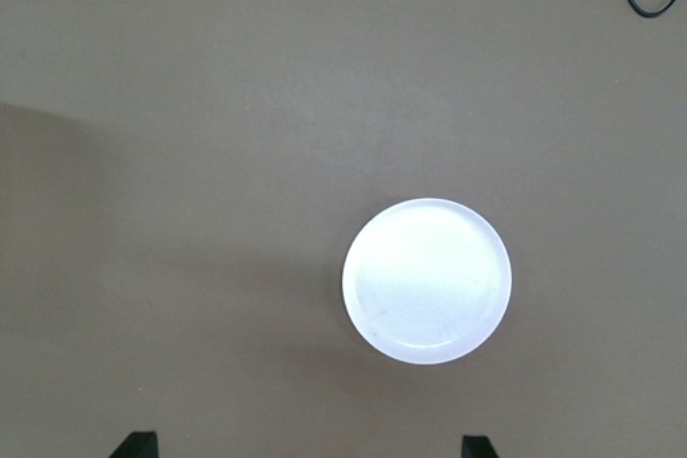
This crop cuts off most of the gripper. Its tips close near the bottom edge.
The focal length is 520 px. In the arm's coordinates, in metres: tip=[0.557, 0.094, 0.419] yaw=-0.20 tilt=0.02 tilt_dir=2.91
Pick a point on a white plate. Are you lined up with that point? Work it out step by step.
White plate: pixel (427, 279)
Where the gripper would land: (344, 271)
Offset right in the image ≈ 0.092 m
Offset up in the image ≈ -0.011 m
Image right, in the arm's axes = (cos(yaw), sin(yaw)) = (cos(-0.20), sin(-0.20)) = (0.980, -0.199)
Image up, in the arm's axes = (-sin(yaw), cos(yaw)) = (0.199, 0.980)
Move = offset right * image right + offset up * image up = 0.092 * (0.980, -0.199) + (-0.011) * (0.199, 0.980) = (0.088, -0.029) m
Target = tip + move = (0.557, 0.094) + (0.088, -0.029) = (0.645, 0.065) m
Distance to move = sqrt(0.088^2 + (-0.029)^2) = 0.093 m
Lined up (within 0.02 m)? 0.093 >= 0.02, so no
